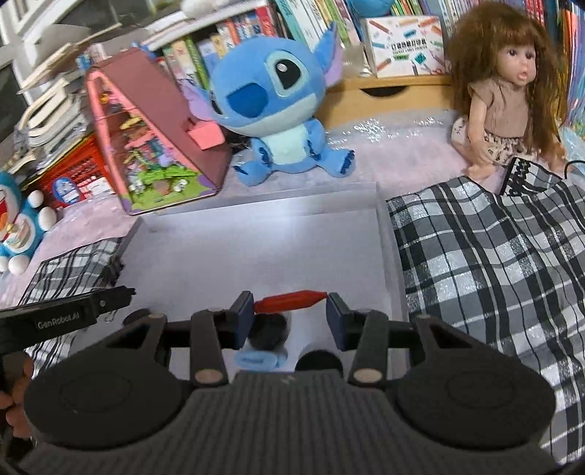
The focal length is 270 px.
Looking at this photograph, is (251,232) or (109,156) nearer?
(251,232)

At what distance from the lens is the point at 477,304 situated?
0.168 metres

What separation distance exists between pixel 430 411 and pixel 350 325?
0.053 m

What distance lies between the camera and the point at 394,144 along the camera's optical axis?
0.347 metres

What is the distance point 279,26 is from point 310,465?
0.442 meters

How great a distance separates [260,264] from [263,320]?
2.54 inches

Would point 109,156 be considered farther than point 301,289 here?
Yes

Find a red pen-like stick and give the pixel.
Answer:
(290, 301)

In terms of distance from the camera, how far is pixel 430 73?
322 mm

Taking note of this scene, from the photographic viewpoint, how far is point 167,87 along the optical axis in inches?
12.94

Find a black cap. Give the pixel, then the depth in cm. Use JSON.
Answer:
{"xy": [269, 330], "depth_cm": 19.3}

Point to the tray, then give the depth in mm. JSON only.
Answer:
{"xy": [256, 241], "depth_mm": 275}

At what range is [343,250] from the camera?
9.59 inches

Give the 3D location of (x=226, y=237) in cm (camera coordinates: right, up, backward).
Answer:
(-6.7, -0.5, -28.9)

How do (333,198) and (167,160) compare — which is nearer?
(333,198)

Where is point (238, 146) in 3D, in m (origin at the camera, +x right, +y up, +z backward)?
(-0.083, 0.143, -0.431)

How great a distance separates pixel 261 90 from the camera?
252mm

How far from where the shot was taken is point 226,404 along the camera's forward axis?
47 millimetres

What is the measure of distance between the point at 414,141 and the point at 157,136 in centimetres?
34.9

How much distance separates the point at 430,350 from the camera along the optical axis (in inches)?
2.46
